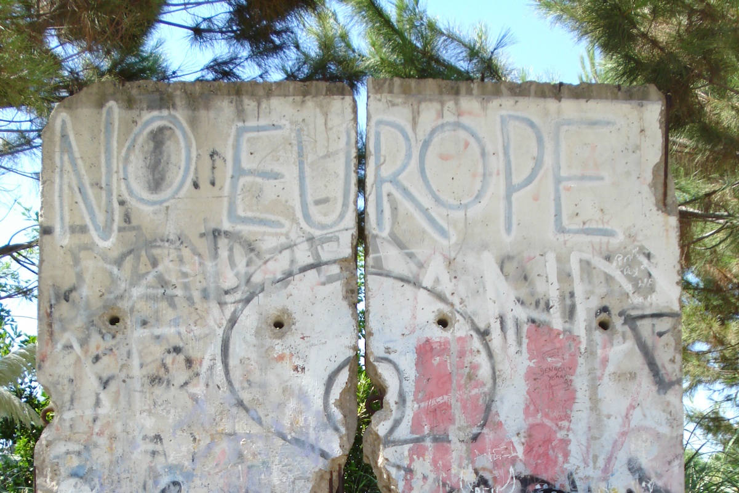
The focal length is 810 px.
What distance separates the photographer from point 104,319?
3.80 m

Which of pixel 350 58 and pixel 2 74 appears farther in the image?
pixel 350 58

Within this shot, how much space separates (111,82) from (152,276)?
3.30 ft

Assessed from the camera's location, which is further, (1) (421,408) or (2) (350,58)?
(2) (350,58)

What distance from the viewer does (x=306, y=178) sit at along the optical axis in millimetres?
3934

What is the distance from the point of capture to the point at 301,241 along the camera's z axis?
3875mm

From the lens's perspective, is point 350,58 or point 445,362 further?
point 350,58

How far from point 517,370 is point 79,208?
87.3 inches

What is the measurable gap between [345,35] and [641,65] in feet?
6.85

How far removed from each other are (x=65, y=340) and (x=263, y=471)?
1.10 m

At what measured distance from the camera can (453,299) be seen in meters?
3.85

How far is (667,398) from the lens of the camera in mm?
3809

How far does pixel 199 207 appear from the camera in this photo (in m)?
3.89

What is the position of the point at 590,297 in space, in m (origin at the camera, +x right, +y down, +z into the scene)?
(1.06, 0.24, 3.88)

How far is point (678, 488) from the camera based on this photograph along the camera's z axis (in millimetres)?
3746

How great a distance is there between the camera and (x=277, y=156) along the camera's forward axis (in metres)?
3.95

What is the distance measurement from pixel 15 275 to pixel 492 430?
4.02 meters

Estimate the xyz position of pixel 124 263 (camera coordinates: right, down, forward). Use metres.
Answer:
(-1.16, 0.08, 3.84)

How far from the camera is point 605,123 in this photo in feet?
13.3

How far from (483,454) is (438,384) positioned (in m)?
0.38

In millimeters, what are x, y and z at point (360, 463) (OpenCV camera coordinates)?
(-62, 1552, 5797)
